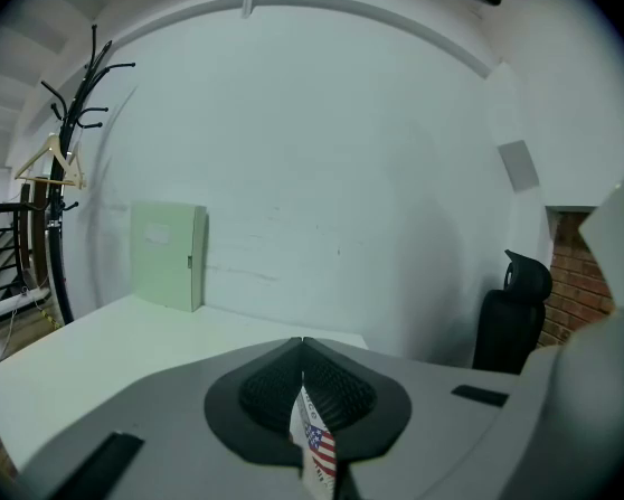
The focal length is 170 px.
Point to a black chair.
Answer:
(513, 312)

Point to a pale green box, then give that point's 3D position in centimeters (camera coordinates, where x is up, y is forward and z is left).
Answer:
[169,254], at (-1.1, 39.0, 40.4)

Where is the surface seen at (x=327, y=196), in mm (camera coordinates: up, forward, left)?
(154, 473, -44)

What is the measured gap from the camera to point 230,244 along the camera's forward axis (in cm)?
47.3

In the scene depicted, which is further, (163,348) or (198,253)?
(198,253)

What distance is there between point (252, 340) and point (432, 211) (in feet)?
2.20

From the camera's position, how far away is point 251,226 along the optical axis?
47.0 cm

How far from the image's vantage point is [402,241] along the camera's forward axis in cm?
50.3

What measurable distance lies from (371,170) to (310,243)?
28.7cm

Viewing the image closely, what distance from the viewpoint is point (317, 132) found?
0.45 metres

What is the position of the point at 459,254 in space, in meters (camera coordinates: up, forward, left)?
(-0.014, 0.526, -0.548)

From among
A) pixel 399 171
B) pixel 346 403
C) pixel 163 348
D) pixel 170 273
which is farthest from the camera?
pixel 399 171

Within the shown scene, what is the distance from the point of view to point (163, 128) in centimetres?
40.4

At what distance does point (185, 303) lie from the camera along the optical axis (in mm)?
418

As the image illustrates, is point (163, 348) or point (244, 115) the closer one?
point (163, 348)

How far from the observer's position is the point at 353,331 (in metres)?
0.53

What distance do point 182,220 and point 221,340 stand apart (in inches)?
13.10

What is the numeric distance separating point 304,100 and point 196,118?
1.200ft

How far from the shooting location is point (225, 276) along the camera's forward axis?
48.3 centimetres
